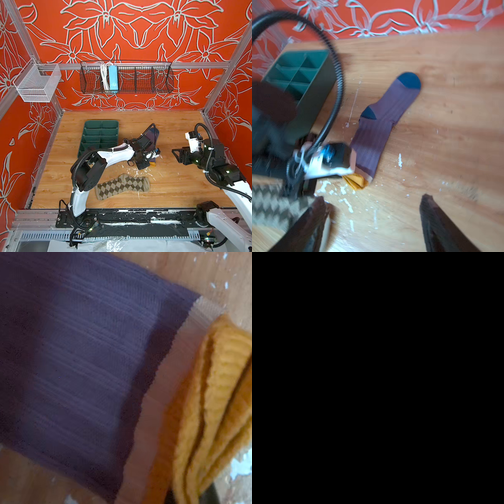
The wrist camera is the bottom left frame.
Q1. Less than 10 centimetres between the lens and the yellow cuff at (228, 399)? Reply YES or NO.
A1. YES.

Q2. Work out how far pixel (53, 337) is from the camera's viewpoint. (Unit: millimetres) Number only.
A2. 126

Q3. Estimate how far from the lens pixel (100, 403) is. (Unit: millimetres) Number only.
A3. 126

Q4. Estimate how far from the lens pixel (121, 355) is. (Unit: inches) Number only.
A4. 4.7

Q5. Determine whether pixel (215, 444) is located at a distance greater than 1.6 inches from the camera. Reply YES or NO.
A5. YES.

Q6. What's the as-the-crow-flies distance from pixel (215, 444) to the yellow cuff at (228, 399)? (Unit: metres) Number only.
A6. 0.013

